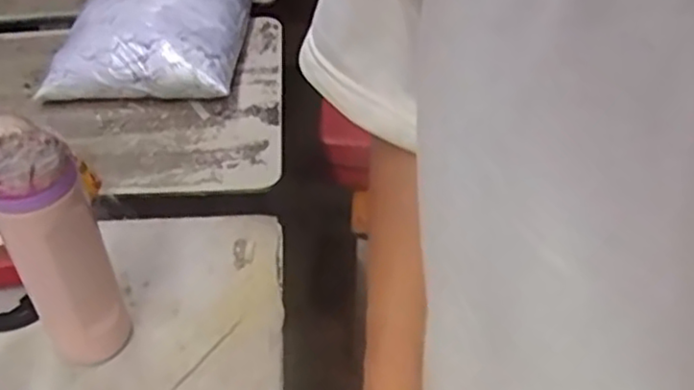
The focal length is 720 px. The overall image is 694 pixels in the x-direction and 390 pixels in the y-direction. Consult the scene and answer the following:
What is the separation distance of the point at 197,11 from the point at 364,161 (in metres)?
0.42

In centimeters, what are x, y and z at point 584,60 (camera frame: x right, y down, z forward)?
(7.7, -4.5, 25.7)

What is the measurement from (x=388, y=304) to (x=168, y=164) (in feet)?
1.68

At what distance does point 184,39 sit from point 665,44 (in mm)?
826

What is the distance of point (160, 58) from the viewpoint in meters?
0.94

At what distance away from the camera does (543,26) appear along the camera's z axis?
0.26 m

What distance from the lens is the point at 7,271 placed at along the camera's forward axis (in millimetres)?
695

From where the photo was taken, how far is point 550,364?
313 mm

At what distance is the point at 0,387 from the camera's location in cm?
64.3

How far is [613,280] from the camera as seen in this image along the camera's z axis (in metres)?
0.28

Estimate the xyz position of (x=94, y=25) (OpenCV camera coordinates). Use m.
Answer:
(-0.359, -0.242, 0.987)

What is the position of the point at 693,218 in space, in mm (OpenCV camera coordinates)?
(106, 8, 245)

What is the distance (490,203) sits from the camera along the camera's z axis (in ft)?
1.02

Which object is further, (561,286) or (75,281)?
(75,281)

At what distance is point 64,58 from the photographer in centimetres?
96.7

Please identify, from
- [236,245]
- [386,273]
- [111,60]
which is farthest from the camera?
[111,60]

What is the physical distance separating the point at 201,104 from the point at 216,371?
0.44 meters

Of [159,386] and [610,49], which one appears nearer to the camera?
[610,49]

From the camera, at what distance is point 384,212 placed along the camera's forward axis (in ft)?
1.57

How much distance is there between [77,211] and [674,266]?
453mm

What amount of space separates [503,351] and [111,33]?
80.6 centimetres

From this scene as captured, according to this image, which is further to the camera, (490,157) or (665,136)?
(490,157)

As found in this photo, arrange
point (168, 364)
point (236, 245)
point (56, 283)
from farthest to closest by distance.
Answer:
point (236, 245)
point (168, 364)
point (56, 283)
